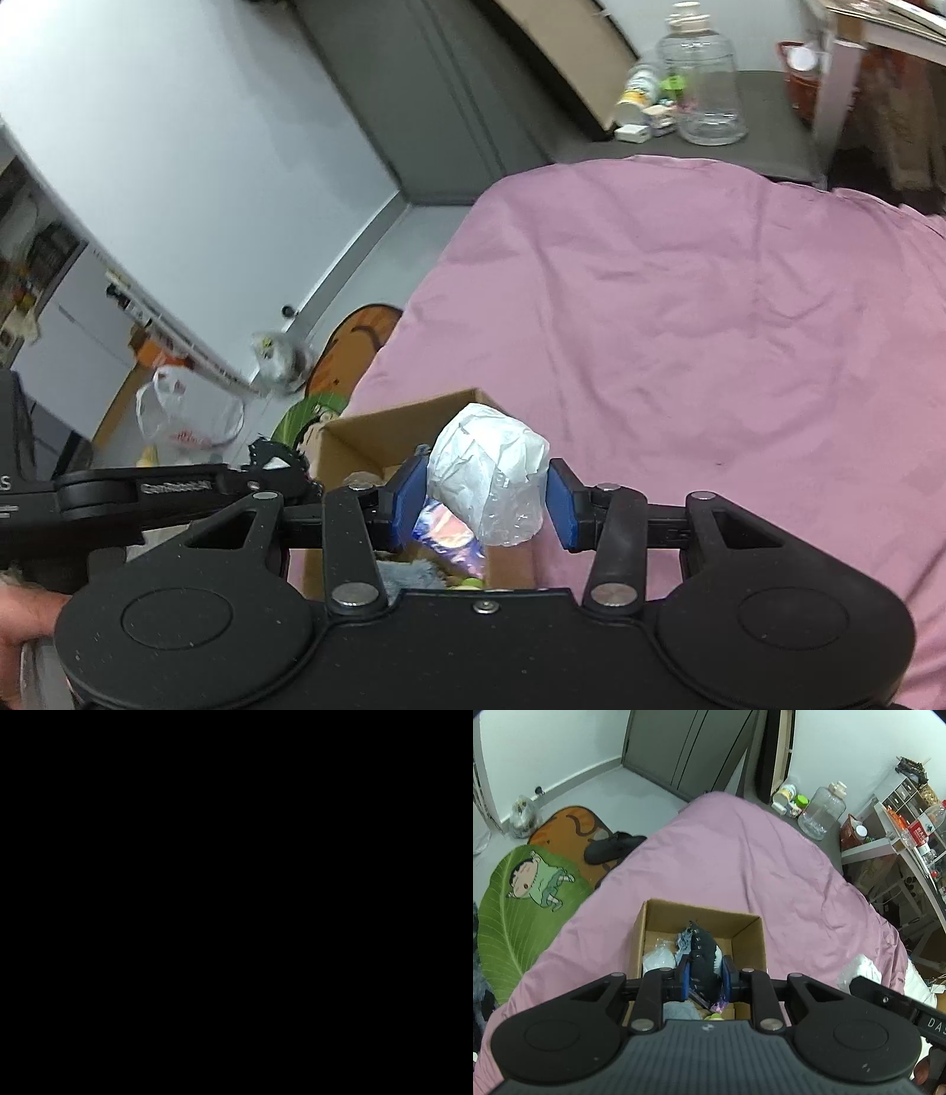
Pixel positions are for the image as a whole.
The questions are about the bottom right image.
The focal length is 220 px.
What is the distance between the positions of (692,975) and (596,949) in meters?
0.215

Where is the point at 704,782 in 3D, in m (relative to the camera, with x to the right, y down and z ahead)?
(-0.018, -0.711, 1.115)

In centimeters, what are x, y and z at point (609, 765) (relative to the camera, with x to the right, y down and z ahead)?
(-65.1, -93.7, 112.8)

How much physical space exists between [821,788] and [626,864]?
65.8cm

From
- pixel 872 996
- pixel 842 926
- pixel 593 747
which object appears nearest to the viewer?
pixel 872 996

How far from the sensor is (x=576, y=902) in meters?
0.742

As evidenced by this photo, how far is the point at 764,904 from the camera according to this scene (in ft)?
1.389

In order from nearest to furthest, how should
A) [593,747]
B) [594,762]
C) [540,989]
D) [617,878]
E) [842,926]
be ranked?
[540,989], [617,878], [842,926], [593,747], [594,762]

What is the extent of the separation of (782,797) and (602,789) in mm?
1024

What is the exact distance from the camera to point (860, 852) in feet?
2.044

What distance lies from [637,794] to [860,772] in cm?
120.4

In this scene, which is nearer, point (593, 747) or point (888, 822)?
point (888, 822)

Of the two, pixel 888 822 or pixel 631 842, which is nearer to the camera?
pixel 888 822

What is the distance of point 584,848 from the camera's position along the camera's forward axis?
85.4 cm

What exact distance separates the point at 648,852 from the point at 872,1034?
1.338 feet

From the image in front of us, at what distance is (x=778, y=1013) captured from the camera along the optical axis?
0.213 feet

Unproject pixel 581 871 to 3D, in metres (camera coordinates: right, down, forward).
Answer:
(-0.526, -0.152, 0.803)

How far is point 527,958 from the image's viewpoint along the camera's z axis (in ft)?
1.894

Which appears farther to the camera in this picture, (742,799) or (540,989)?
(742,799)

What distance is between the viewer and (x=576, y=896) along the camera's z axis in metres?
0.751

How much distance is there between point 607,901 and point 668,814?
976mm

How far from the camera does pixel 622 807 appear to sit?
105.9cm

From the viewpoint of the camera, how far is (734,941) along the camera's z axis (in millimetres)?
346
